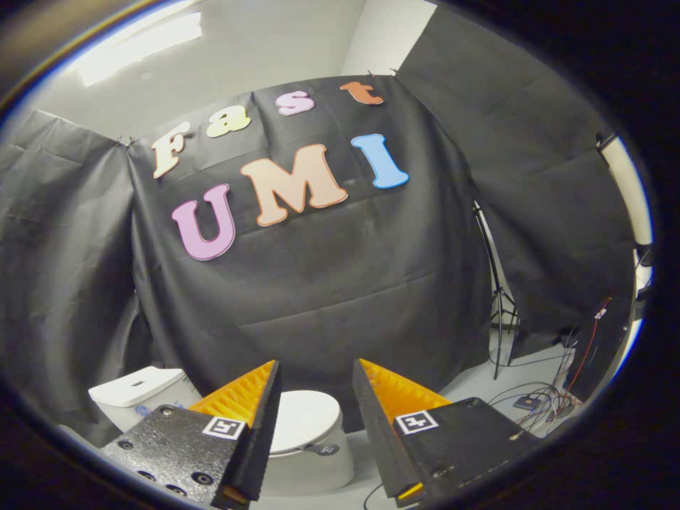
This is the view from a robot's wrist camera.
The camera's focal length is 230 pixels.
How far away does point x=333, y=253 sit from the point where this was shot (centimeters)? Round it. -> about 76 centimetres
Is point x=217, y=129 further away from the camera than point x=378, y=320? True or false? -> true
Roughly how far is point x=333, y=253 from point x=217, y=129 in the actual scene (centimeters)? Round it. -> about 101 centimetres
